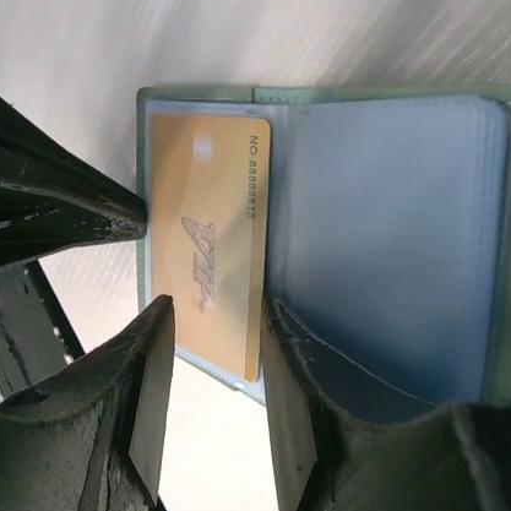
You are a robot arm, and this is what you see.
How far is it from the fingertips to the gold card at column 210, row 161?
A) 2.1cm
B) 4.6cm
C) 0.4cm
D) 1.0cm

B

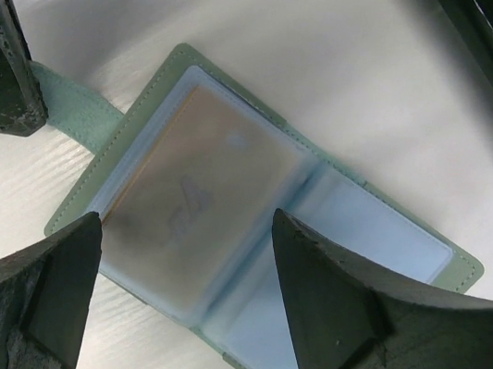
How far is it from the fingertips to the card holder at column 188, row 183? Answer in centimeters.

1.5cm.

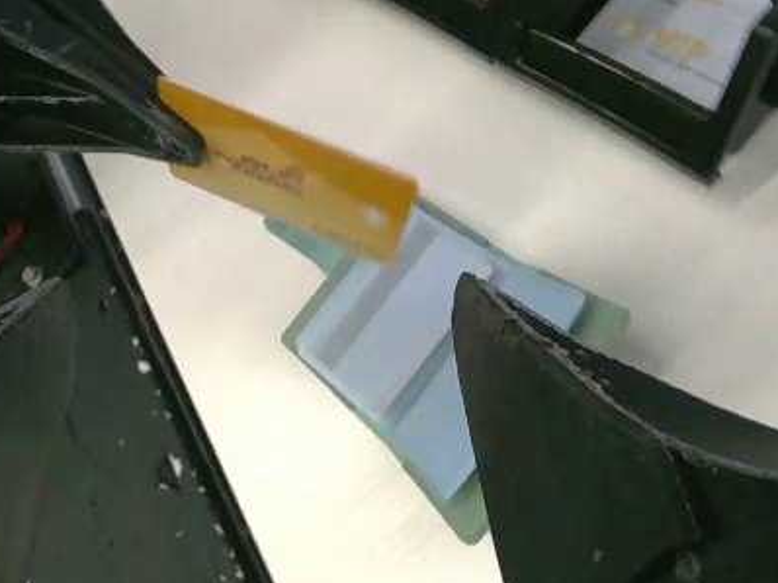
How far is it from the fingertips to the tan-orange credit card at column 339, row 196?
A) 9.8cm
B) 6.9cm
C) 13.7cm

A

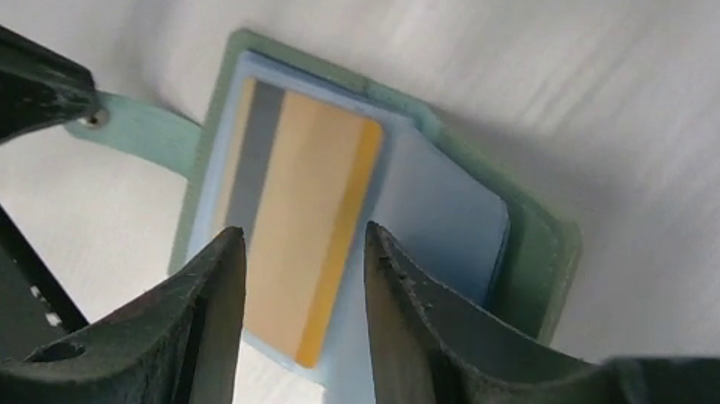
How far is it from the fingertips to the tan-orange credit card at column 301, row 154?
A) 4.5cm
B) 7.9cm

A

